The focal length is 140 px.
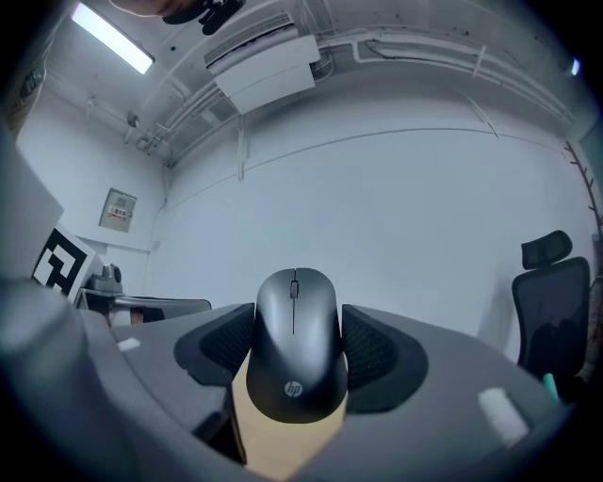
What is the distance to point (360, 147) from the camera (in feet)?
2.88

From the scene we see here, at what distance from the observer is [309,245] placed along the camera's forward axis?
2.808ft

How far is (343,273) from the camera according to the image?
756mm

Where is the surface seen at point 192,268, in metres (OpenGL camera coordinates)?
(-1.029, -0.296, -1.192)

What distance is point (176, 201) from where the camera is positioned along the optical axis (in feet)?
5.23

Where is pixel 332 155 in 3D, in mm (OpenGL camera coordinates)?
(243, 600, -938)

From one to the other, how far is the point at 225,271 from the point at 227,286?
119mm

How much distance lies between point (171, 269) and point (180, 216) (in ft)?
2.15

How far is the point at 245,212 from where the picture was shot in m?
1.09

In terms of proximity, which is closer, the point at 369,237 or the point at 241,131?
the point at 369,237

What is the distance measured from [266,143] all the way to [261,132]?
24.1 centimetres

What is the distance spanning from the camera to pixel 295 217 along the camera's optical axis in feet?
3.04

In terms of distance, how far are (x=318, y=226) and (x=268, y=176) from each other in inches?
24.15

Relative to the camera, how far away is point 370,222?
0.76 metres

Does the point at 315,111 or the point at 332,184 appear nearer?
the point at 332,184

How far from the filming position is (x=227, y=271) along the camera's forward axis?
1031 mm

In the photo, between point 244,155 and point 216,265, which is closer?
point 216,265

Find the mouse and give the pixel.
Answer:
(294, 344)
